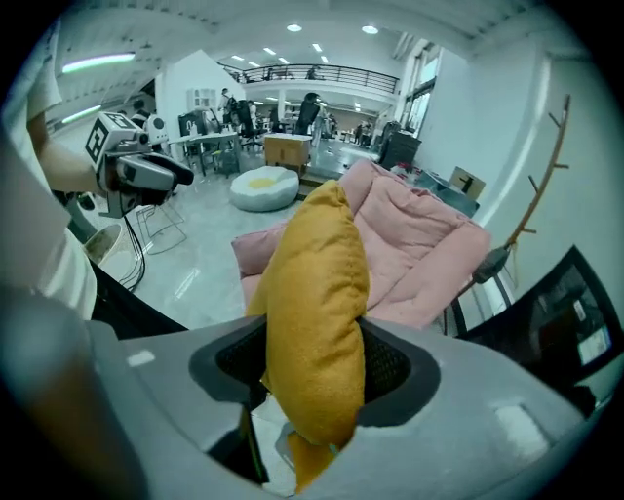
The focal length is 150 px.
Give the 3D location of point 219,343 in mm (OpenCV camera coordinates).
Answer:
(-49, 52, 62)

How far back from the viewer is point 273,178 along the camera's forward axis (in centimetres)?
183.6

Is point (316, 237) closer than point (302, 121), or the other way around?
point (316, 237)

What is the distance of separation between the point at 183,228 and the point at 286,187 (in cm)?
134.1

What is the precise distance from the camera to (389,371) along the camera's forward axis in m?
0.064

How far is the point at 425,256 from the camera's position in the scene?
0.452 metres

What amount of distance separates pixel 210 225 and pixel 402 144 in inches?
116.70

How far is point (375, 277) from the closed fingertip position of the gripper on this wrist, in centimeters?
53.2

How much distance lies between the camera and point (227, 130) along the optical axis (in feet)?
7.056

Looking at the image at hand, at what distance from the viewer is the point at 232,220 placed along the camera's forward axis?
1.575 meters

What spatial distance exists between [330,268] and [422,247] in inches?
21.31

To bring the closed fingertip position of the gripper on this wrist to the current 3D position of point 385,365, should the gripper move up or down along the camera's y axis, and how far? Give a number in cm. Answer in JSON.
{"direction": "down", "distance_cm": 1.9}

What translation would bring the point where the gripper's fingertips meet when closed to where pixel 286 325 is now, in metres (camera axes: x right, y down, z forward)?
(-0.009, -0.003, -0.022)

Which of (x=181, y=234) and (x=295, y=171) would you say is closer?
(x=181, y=234)

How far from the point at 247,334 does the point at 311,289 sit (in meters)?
0.049

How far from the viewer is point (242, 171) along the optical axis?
8.345ft

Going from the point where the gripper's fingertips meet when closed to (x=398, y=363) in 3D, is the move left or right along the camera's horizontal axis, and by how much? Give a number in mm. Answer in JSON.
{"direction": "right", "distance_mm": 52}

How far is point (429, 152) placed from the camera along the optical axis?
1859mm

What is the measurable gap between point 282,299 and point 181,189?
10.437 ft

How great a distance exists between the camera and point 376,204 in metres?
0.577

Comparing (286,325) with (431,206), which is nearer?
(286,325)

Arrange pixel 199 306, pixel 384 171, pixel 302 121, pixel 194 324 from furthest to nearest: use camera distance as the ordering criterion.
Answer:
1. pixel 302 121
2. pixel 199 306
3. pixel 194 324
4. pixel 384 171

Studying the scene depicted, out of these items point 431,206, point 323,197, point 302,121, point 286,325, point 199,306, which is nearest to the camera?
point 286,325

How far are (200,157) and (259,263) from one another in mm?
3312

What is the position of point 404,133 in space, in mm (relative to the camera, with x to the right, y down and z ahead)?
(1432, -1754, 1742)

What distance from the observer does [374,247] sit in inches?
23.62

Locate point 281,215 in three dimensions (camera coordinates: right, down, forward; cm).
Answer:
(-37.1, -36.0, 170.7)
